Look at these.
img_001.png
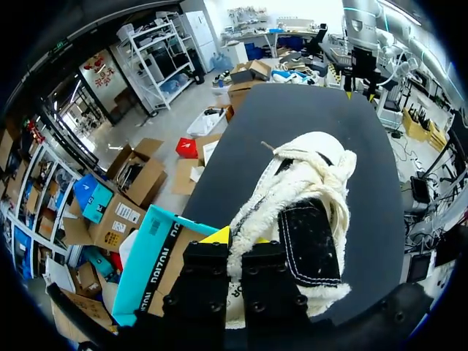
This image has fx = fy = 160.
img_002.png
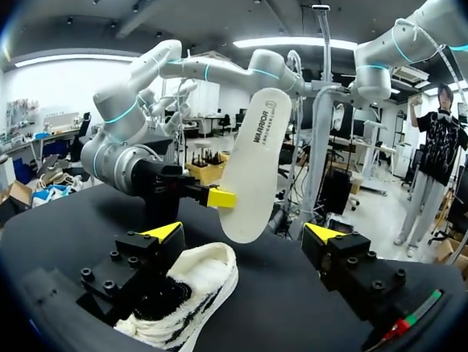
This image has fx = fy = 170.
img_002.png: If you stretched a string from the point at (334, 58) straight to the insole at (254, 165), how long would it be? 16.4 feet
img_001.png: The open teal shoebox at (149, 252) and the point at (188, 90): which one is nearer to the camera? The open teal shoebox at (149, 252) is closest.
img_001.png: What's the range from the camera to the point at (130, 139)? I'd say 7.9 feet.
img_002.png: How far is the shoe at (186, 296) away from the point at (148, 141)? It's about 4.4 feet.
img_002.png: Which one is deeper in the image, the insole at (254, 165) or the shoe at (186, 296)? The insole is farther.
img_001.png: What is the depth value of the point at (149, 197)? Maybe 4.3 feet.
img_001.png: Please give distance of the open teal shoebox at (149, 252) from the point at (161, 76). My estimate is 9.6 feet.
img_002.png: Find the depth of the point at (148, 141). I'd say 4.0 feet.
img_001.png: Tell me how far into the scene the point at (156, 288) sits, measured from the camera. 1.0 feet from the camera.
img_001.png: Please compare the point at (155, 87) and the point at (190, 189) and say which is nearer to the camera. It looks like the point at (190, 189) is nearer.
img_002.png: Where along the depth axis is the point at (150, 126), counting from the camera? Roughly 6.3 feet.
